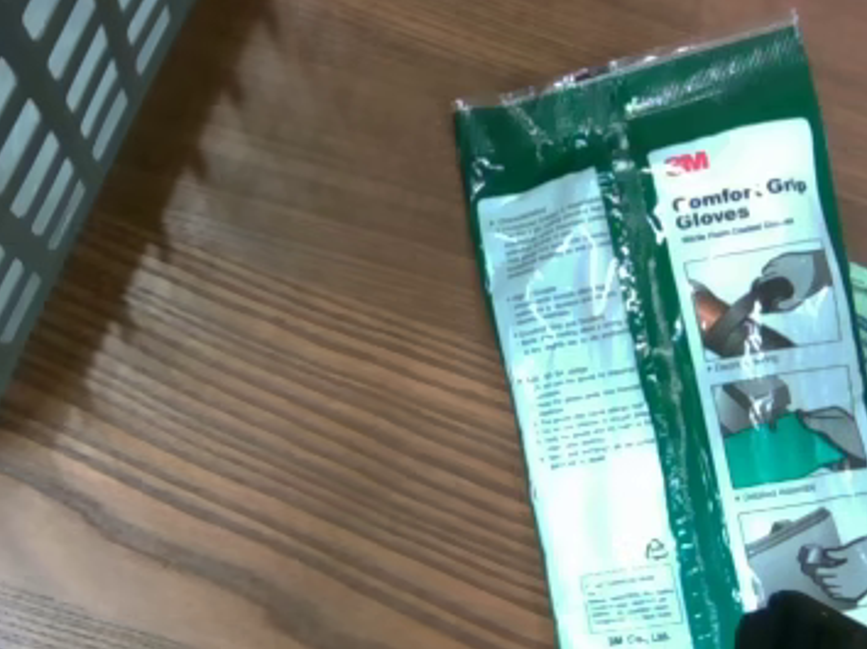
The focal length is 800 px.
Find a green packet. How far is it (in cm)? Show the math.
Pixel: (674, 544)
Edges: (526, 462), (861, 388)
Span in the image = √((861 - 526)² + (462 - 388)²) = 343 px
Real span ≈ 12.9 cm
Distance from the camera = focal length · real span / span in the image = 800 · 12.9 / 343 = 30.1 cm
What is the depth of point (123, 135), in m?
0.314
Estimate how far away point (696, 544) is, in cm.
30.3
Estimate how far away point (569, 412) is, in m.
0.324
